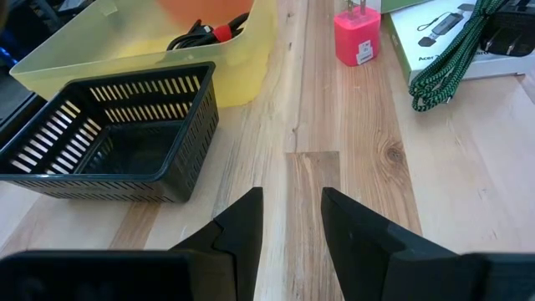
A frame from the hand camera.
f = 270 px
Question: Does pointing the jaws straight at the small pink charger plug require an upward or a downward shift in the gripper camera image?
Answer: Up.

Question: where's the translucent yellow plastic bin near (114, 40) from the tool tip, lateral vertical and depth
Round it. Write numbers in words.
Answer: Twenty-four centimetres left, eight centimetres up and thirty-two centimetres forward.

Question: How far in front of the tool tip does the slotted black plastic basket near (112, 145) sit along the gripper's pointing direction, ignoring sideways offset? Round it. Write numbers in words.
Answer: Fifteen centimetres.

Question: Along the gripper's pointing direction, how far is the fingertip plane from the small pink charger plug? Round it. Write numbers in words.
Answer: Sixteen centimetres.

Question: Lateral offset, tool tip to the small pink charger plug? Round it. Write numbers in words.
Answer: Seven centimetres right.

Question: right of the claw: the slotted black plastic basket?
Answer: Nope.

